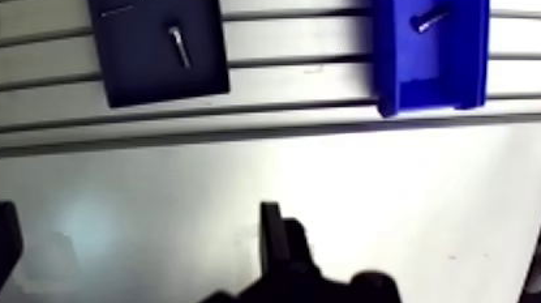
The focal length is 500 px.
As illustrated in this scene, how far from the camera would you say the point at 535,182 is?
1.961ft

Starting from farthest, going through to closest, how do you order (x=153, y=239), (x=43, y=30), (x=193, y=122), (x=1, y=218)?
(x=153, y=239) > (x=193, y=122) > (x=43, y=30) > (x=1, y=218)

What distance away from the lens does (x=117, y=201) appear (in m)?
0.554

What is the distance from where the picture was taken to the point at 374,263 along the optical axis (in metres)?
0.621

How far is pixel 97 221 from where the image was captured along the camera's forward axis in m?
0.562

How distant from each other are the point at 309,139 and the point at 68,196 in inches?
11.14

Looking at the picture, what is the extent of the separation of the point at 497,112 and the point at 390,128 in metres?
0.146

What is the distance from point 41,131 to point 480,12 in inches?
19.01

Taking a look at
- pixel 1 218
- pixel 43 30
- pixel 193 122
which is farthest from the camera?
pixel 193 122

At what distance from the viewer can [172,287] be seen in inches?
23.96

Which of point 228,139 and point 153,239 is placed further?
point 153,239

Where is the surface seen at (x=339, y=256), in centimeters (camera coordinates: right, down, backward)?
(8.7, 13.0, -61.0)

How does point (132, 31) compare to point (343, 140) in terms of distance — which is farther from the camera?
point (343, 140)

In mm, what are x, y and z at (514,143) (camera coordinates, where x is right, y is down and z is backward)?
(305, -11, -571)

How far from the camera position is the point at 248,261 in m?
0.604

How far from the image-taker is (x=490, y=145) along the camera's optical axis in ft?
1.863

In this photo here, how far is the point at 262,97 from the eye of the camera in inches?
20.85

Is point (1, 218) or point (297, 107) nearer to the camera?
point (1, 218)

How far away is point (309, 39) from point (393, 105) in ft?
0.358

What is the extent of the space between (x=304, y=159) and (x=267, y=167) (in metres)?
0.041

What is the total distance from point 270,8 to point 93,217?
312 millimetres

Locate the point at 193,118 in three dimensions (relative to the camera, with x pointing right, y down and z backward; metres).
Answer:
(-0.083, -0.036, -0.534)

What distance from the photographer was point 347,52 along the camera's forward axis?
0.517 metres
